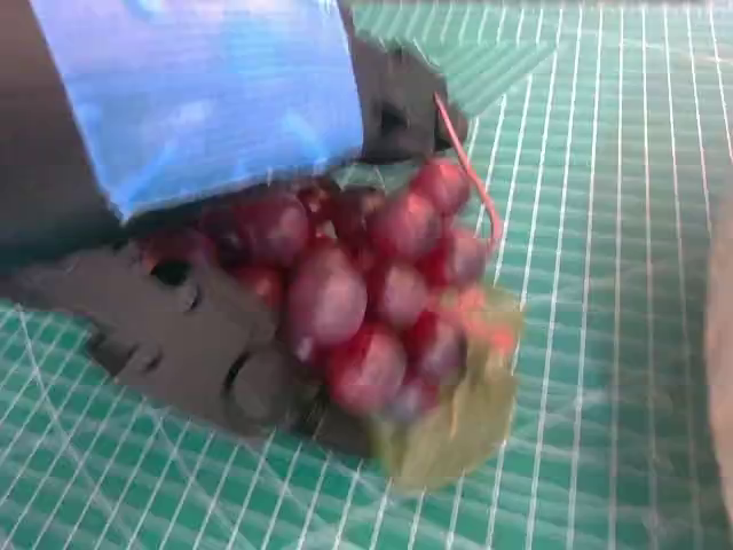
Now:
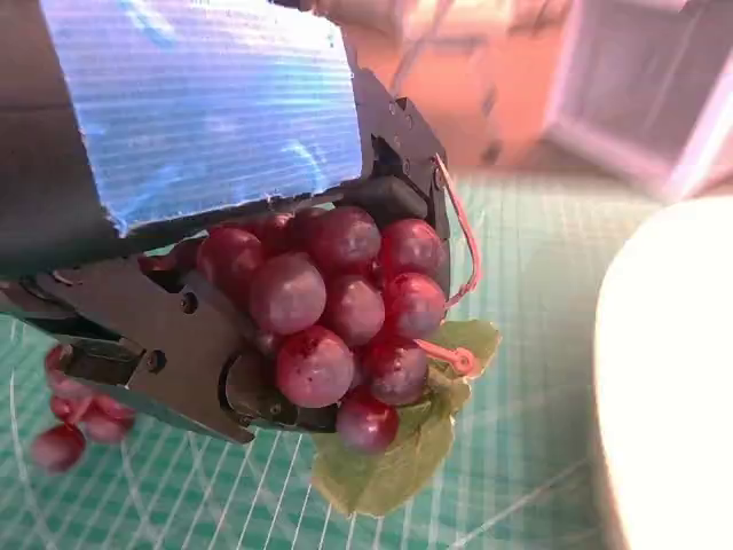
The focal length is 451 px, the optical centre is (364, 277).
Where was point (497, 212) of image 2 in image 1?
[580, 15]
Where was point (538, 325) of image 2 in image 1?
[630, 167]
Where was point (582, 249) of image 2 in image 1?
[708, 57]
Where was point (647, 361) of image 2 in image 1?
out of view
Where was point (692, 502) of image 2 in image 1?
out of view
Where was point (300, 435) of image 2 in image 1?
hidden
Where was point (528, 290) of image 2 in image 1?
[618, 119]
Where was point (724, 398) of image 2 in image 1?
out of view
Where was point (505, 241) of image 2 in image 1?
[589, 54]
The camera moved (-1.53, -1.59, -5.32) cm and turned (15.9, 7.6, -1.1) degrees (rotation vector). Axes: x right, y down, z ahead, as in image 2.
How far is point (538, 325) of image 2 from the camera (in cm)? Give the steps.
In image 1: (630, 167)
Lens distortion: small
Corrected for the turn = (630, 167) rotated by (-15.9, -7.6, 1.1) degrees = (550, 301)
Shift in y = 301 − 325 = -24 px
Pixels from centre = 301 − 277 = 24 px
Depth = (focal length × move down − pixels from centre × move ahead) ÷ shift = (451 × (-1.59) − 24 × (-5.32)) ÷ (-24) = (-717.09 − (-127.68)) ÷ (-24) = -589.41 ÷ (-24) = 24.6 cm
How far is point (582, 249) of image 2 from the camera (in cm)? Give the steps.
In image 1: (708, 57)
Lens distortion: small
Corrected for the turn = (708, 57) rotated by (-15.9, -7.6, 1.1) degrees = (601, 213)
Shift in y = 213 − 249 = -36 px
Pixels from centre = 213 − 277 = -64 px
Depth = (focal length × move down − pixels from centre × move ahead) ÷ shift = (451 × (-1.59) − (-64) × (-5.32)) ÷ (-36) = (-717.09 − 340.48) ÷ (-36) = -1057.57 ÷ (-36) = 29.4 cm
